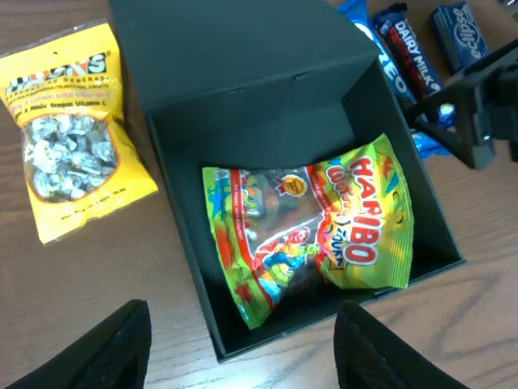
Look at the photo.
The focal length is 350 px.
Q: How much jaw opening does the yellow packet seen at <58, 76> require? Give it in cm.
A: I'd say 8.1 cm.
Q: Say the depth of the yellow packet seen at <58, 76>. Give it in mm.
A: Roughly 289 mm.
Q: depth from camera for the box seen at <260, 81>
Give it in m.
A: Maybe 0.264 m.
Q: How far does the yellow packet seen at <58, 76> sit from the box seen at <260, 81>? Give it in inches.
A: Around 6.6 in.
